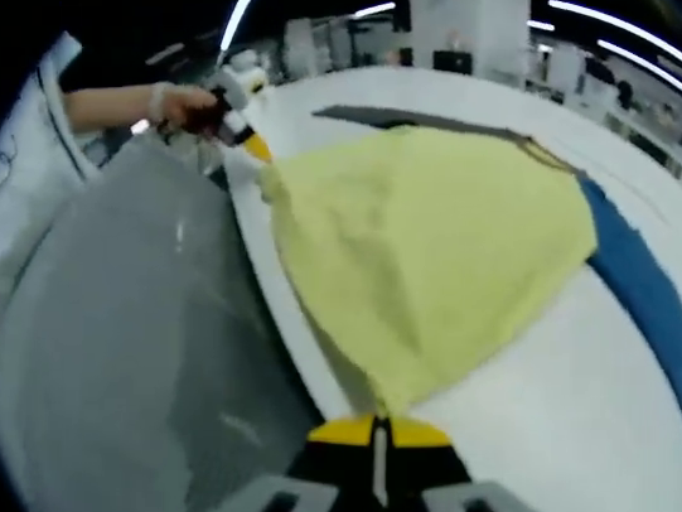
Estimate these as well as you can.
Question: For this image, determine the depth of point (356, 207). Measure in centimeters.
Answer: 25cm

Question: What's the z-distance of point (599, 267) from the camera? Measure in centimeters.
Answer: 15cm

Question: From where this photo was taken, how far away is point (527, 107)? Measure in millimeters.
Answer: 560mm

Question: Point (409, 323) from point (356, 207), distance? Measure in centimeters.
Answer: 14cm

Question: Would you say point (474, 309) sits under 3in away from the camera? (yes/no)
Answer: no

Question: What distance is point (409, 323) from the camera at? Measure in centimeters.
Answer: 16cm

